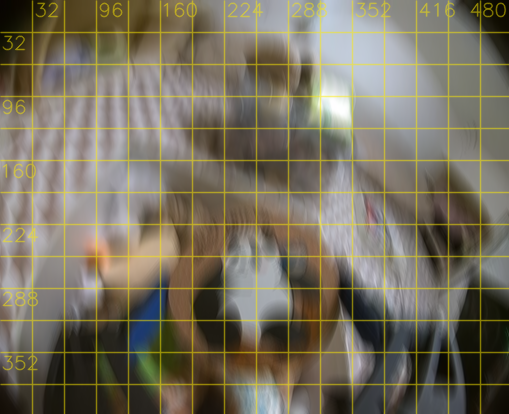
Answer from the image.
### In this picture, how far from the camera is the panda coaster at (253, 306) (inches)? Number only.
3.5

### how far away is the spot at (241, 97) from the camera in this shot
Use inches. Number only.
12.9

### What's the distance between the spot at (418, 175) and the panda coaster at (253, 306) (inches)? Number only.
72.8

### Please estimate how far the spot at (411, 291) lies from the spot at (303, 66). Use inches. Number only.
34.8

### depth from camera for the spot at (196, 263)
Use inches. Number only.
3.9

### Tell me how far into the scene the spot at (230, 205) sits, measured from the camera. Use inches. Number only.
9.0

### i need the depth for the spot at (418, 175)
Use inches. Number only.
47.2

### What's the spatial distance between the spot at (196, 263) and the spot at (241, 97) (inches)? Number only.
13.6

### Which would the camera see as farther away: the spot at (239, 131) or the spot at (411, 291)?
spot at (411, 291)

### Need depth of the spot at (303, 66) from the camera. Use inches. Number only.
12.8

